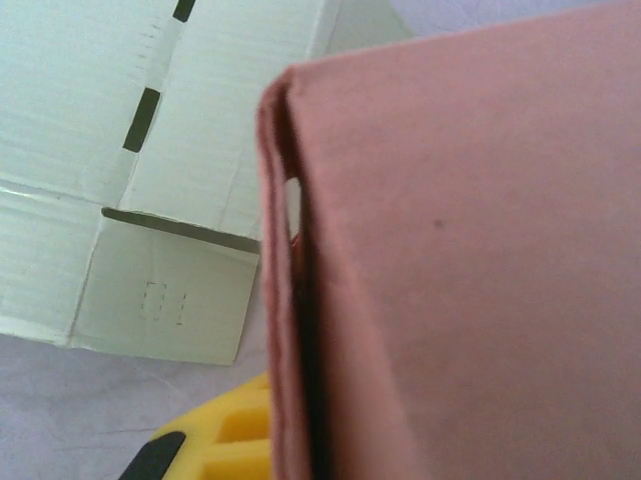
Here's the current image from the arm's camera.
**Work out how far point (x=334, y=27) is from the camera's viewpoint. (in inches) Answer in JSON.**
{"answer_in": 4.7}

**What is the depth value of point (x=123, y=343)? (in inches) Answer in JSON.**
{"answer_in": 4.2}

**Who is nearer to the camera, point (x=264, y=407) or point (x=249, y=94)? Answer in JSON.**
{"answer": "point (x=264, y=407)"}

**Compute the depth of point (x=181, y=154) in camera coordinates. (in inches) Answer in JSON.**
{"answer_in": 4.2}

